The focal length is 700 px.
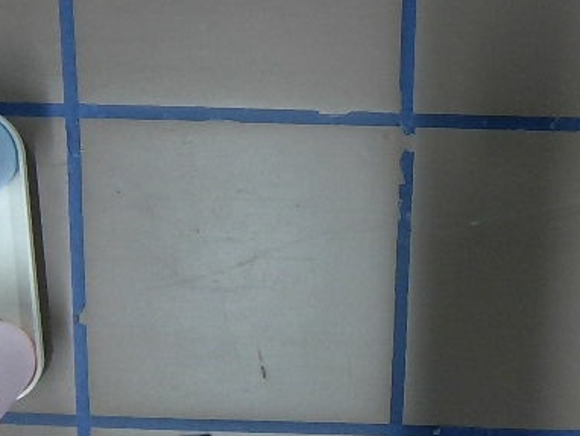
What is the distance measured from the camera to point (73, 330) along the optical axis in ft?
1.810

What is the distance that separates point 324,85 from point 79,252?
0.217 metres

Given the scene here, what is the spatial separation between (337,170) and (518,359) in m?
0.197

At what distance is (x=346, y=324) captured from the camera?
0.527 metres

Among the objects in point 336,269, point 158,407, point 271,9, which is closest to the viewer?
point 271,9

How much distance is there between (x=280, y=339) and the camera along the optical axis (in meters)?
0.535

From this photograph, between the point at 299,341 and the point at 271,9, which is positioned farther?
the point at 299,341

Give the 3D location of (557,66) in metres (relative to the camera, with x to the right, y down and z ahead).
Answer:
(0.186, -0.106, 0.471)

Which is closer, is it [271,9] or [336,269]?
[271,9]

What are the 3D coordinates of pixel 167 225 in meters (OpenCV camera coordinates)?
(-0.088, 0.005, 0.527)

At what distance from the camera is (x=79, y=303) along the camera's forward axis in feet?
1.794

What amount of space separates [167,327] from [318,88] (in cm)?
21.0

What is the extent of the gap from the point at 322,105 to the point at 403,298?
153 millimetres

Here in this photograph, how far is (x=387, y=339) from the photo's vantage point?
0.526 m

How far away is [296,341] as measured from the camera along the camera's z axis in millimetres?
534

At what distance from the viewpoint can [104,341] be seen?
1.808ft

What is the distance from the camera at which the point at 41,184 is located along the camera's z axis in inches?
20.90

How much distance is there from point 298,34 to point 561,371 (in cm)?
31.5

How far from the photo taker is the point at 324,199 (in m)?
0.510

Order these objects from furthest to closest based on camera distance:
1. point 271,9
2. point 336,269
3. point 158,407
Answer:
1. point 158,407
2. point 336,269
3. point 271,9

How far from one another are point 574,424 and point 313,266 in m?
0.234

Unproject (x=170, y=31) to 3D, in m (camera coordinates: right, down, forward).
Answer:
(-0.082, -0.130, 0.497)

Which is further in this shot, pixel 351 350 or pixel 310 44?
pixel 351 350
